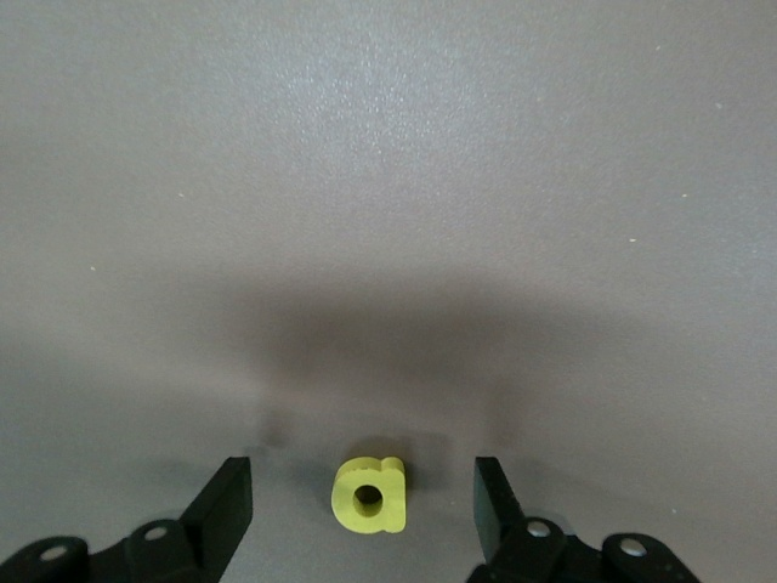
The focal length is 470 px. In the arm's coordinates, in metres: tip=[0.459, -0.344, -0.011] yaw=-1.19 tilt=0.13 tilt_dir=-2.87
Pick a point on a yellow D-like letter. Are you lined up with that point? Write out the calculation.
Yellow D-like letter: at (368, 491)
Going straight down, the gripper lands at: (362, 474)
Error right in the picture ≈ 0.003 m
Error up in the picture ≈ -0.004 m
Picture right, in the arm's axes = (cos(yaw), sin(yaw)) = (cos(-1.19), sin(-1.19)) = (0.372, -0.928)
Picture up, in the arm's axes = (-sin(yaw), cos(yaw)) = (0.928, 0.372)
Move = error right * picture right + error up * picture up = 0.003 * (0.372, -0.928) + (-0.004) * (0.928, 0.372) = (-0.003, -0.004) m
New position = tip + move = (0.459, -0.344) + (-0.003, -0.004) = (0.456, -0.348) m
Distance to move = sqrt((-0.003)^2 + (-0.004)^2) = 0.005 m
Lined up (within 0.02 m)? 0.005 < 0.02, so yes
